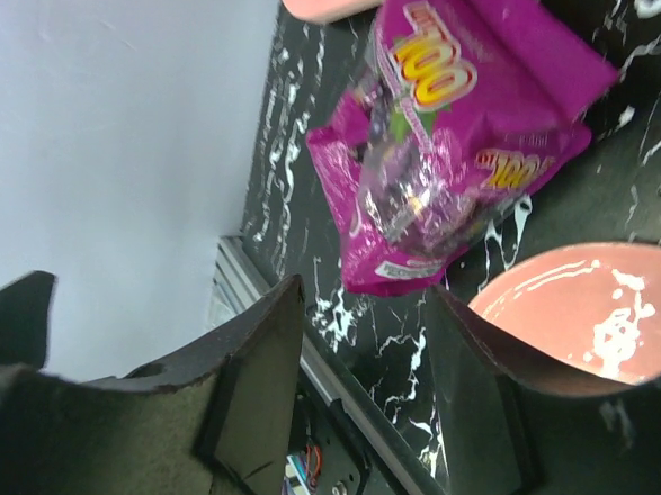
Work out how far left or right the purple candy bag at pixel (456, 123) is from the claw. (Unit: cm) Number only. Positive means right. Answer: 4.2
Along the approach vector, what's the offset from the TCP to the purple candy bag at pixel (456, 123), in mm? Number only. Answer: 80
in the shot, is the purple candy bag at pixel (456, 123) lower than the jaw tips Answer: no
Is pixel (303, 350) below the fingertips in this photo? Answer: yes
